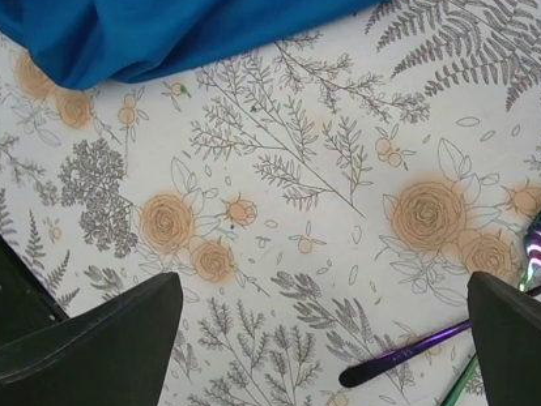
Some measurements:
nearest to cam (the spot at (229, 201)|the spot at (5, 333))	The spot at (229, 201)
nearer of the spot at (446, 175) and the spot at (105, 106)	The spot at (446, 175)
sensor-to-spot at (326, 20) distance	30 centimetres
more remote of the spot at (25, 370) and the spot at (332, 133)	The spot at (332, 133)
